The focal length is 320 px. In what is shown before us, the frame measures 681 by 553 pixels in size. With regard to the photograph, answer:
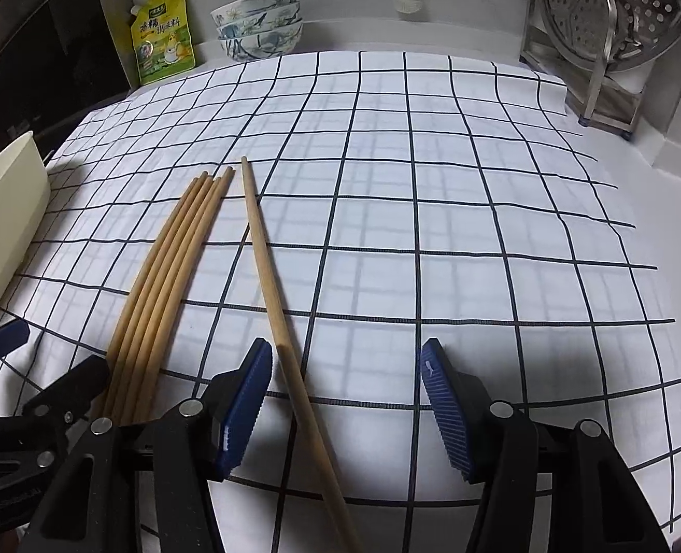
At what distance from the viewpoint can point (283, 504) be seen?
9.4cm

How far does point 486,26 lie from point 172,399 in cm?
56.0

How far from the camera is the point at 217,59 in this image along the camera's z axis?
16.57 inches

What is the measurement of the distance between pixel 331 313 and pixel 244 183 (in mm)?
110

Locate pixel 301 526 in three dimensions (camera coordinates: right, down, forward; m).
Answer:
(-0.015, 0.090, 0.089)

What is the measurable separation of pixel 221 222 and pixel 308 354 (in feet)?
0.329

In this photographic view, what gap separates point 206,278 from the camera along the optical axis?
6.17 inches

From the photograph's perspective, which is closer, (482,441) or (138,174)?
(482,441)

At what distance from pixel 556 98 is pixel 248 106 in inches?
12.31

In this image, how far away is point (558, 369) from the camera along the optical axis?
0.112 metres

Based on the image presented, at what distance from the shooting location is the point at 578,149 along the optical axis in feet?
0.655

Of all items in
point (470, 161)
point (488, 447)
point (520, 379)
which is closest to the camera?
point (488, 447)

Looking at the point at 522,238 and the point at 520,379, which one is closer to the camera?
the point at 520,379

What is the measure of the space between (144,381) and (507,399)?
0.521 feet

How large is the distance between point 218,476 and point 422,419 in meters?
0.077

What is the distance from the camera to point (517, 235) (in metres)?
0.155

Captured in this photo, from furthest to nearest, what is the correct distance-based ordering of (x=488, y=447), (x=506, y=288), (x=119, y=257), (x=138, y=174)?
(x=138, y=174) → (x=119, y=257) → (x=506, y=288) → (x=488, y=447)

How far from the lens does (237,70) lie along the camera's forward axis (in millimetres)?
307

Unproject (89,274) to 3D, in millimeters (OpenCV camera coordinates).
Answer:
(-170, -1, 167)

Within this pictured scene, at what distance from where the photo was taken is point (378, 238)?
0.534 feet

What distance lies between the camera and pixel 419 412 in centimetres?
11.2

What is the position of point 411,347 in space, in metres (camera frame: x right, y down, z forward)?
(0.029, 0.029, 0.128)

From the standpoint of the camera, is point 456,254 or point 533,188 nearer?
point 456,254
